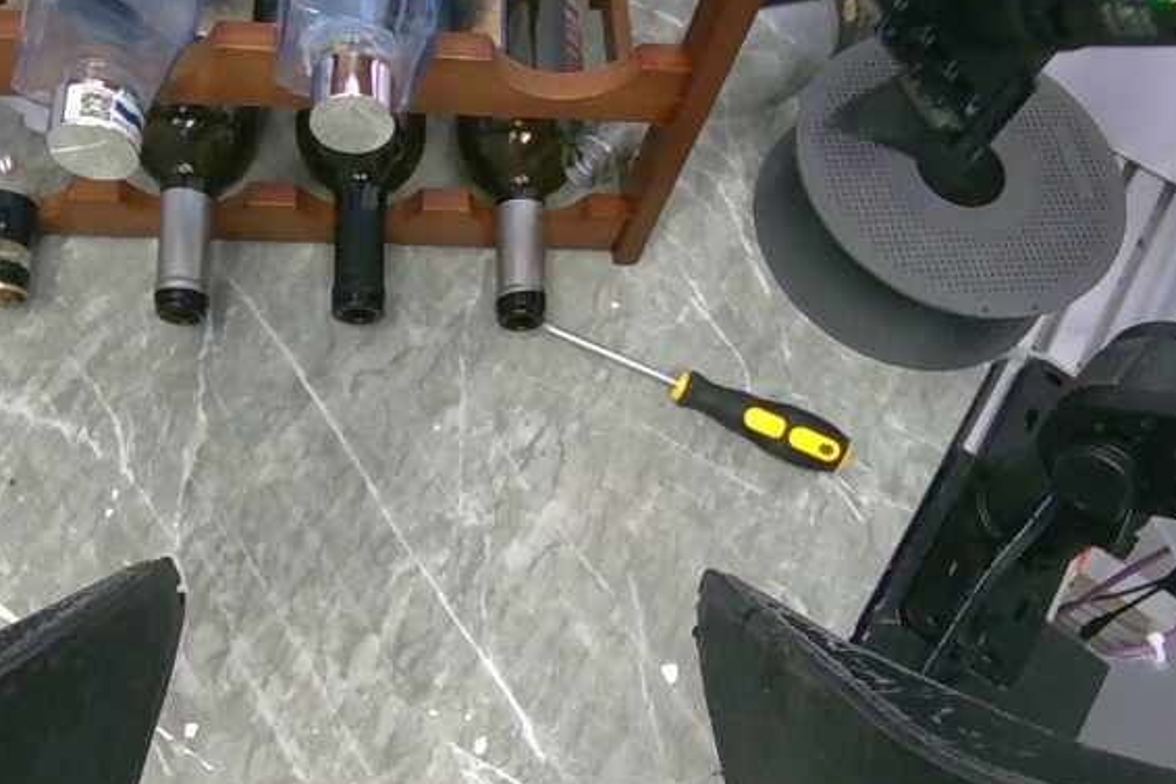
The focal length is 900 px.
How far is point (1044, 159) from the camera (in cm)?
52.7
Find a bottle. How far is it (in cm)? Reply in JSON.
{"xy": [104, 23], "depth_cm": 35.1}
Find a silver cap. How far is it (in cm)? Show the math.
Position in the image: (356, 86)
Opposite edges: (352, 53), (352, 152)
Span in pixels = 152 - 53 = 99 px
Physical span ≈ 3.8 cm
Distance = focal length · physical span / span in pixels = 900 · 3.8 / 99 = 34.5 cm
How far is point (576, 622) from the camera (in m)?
0.475
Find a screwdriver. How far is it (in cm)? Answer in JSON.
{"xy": [784, 429], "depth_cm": 49.3}
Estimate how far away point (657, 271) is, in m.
0.552
